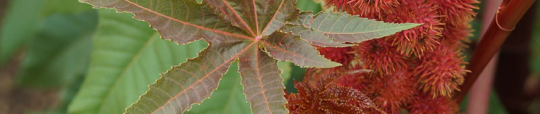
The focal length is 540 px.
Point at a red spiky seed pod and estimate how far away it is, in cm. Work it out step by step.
Position in the image: (441, 71)
Edge pixels: (423, 91), (459, 50)
Span in the image = sqrt((459 - 423)**2 + (91 - 50)**2) = 55 px
Actual span ~ 2.6 cm
Distance from the camera = focal length * actual span / span in the image = 540 * 2.6 / 55 = 25.5 cm
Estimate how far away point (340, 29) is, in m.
0.211
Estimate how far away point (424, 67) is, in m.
0.262
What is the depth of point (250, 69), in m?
0.215
